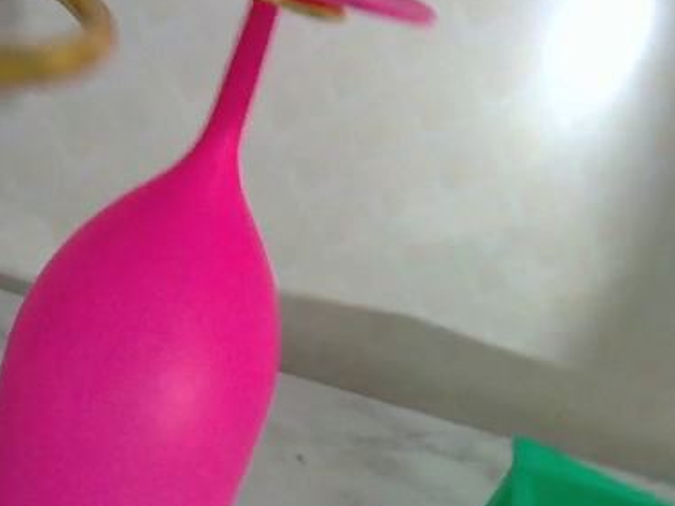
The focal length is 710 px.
| depth of the point at <137, 323> | 18.1cm |
| depth excess of the point at <537, 313> over the point at <325, 58> | 9.2cm |
| which nearer the point at <250, 320> vs the point at <420, 456> | The point at <250, 320> |
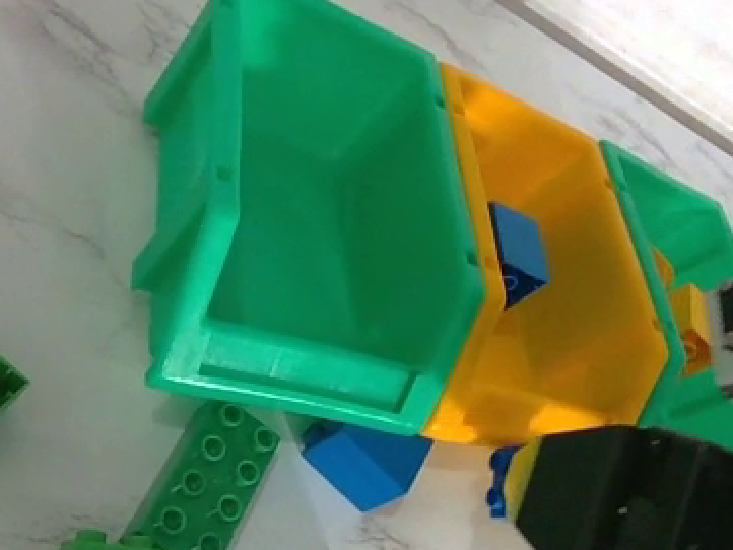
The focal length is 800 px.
| depth of the point at <459, 268> | 32.8cm |
| which nearer the point at <331, 165> vs the point at <197, 157> | The point at <197, 157> |
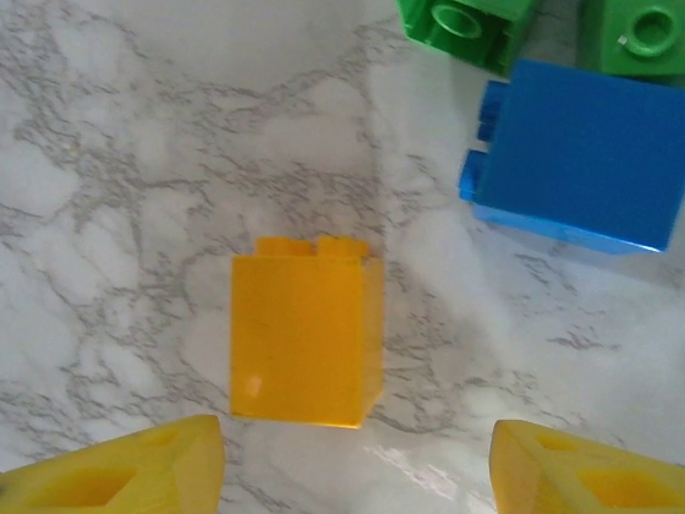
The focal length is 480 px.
| depth of the point at <612, 293> | 12.2cm |
| which nearer the point at <582, 402> vs the point at <250, 484> | The point at <582, 402> |
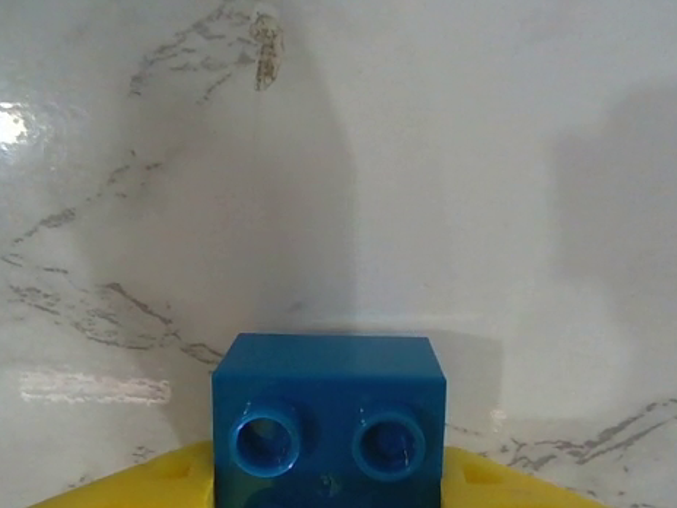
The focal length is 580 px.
| depth of the point at <664, 311> | 10.0cm |
